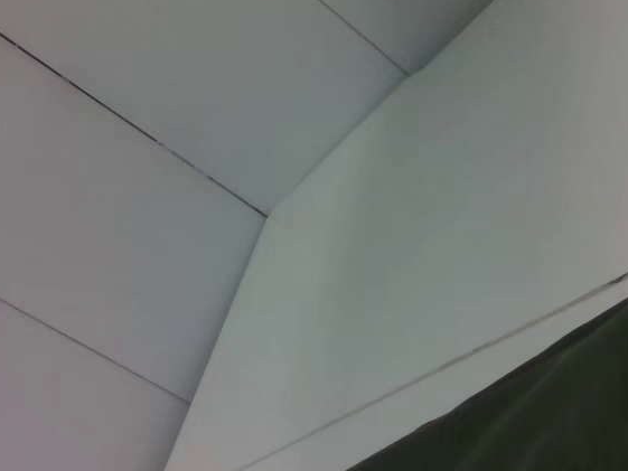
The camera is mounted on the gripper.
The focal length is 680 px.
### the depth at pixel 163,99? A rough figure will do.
~110 centimeters

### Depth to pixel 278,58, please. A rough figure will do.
~104 centimeters

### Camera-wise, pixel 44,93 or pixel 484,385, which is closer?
pixel 484,385

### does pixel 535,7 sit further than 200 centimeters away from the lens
no

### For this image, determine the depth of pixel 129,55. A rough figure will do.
~106 centimeters

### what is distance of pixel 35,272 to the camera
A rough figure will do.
~96 centimeters

